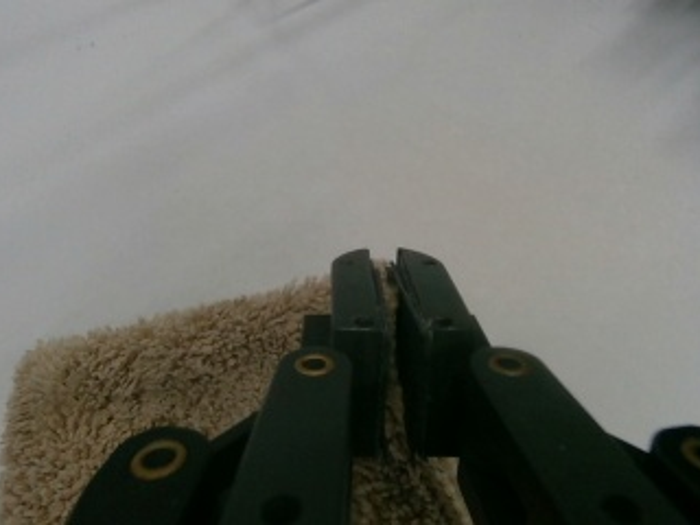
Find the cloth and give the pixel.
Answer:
(156, 370)

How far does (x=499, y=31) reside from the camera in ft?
0.861

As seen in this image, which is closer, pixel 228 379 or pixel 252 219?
pixel 228 379

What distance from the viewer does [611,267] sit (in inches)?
7.93

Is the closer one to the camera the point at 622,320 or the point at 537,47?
the point at 622,320

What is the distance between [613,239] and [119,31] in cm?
24.7

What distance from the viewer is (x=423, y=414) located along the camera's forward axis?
8.0 centimetres

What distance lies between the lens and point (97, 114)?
0.652 ft

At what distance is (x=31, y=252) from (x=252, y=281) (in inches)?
3.16

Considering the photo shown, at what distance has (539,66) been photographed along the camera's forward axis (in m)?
0.254

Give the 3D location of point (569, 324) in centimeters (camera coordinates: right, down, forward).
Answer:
(8.5, 2.4, 18.6)

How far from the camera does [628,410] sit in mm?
174

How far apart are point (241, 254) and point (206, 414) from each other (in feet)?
0.301

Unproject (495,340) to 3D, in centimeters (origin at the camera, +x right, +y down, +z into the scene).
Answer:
(5.4, 2.9, 17.9)

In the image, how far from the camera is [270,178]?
197mm

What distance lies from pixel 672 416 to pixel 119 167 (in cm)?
23.1

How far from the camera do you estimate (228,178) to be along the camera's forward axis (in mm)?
194

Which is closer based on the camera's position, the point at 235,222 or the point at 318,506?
the point at 318,506
